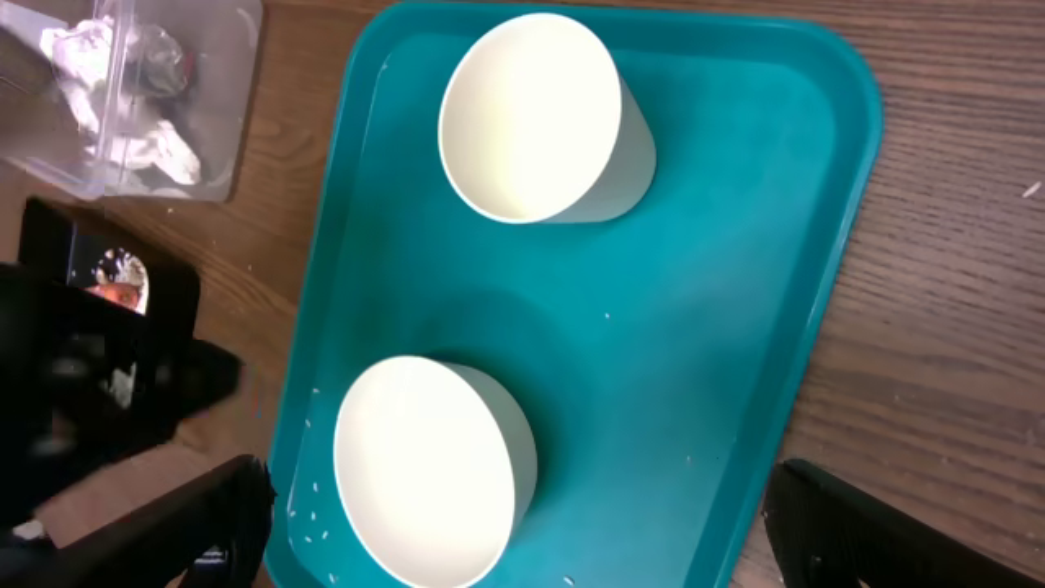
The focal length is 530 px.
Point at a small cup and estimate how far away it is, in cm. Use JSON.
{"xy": [546, 139], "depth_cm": 19.4}
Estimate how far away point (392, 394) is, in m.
0.29
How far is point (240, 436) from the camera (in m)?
0.43
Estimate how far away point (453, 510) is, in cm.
29.1
